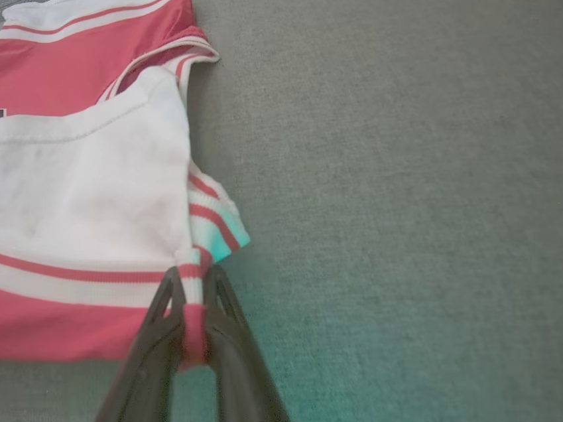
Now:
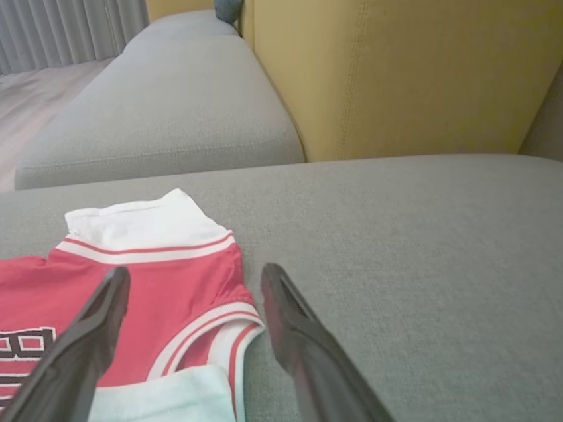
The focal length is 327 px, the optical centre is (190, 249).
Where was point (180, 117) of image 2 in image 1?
out of view
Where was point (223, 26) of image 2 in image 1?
out of view
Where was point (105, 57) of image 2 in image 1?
out of view
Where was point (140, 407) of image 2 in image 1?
[88, 130]
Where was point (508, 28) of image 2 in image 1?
out of view
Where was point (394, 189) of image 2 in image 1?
out of view
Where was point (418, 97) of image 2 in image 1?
out of view
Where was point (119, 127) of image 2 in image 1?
out of view
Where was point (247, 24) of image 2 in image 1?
out of view
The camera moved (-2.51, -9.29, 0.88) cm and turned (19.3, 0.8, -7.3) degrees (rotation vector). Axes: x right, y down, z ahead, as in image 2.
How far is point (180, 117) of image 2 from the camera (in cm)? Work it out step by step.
Same point in image 1: out of view, so can't triangulate
Estimated depth ≈ 62.6 cm
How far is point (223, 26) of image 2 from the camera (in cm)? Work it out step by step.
Same point in image 1: out of view, so can't triangulate
Estimated depth ≈ 158.1 cm
